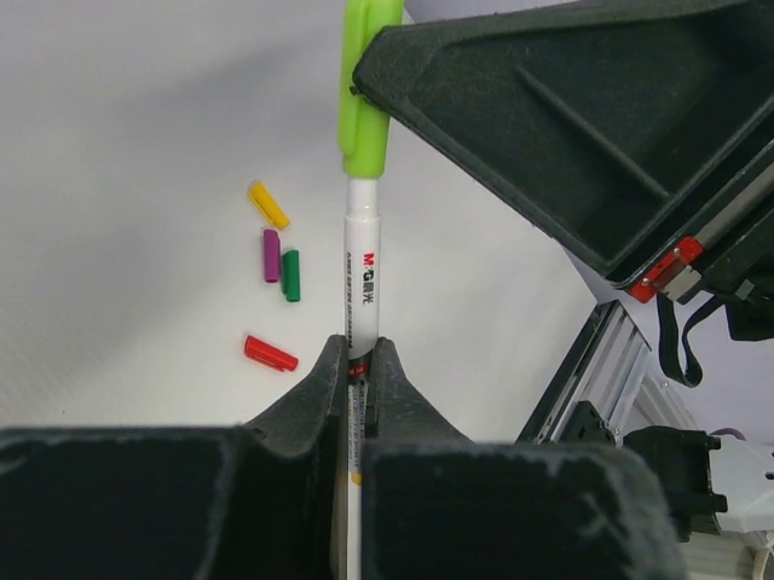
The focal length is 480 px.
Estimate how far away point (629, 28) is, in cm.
10.4
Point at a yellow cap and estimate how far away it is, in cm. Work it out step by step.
Position in the image: (259, 193)
Edge pixels: (250, 184), (284, 226)
Size in pixels = sqrt((284 - 250)**2 + (226 - 184)**2) = 54 px
Real size ~ 4.3 cm
Distance from the camera = focal length * real size / size in pixels = 480 * 4.3 / 54 = 38.2 cm
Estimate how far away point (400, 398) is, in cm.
9.6
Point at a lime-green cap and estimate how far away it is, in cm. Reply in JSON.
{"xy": [364, 126], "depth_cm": 11.3}
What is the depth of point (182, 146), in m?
0.360
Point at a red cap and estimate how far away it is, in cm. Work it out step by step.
Position in the image: (259, 351)
Edge pixels: (244, 343), (296, 369)
Size in pixels = sqrt((296 - 244)**2 + (369 - 343)**2) = 58 px
Real size ~ 4.3 cm
Distance from the camera = focal length * real size / size in pixels = 480 * 4.3 / 58 = 35.6 cm
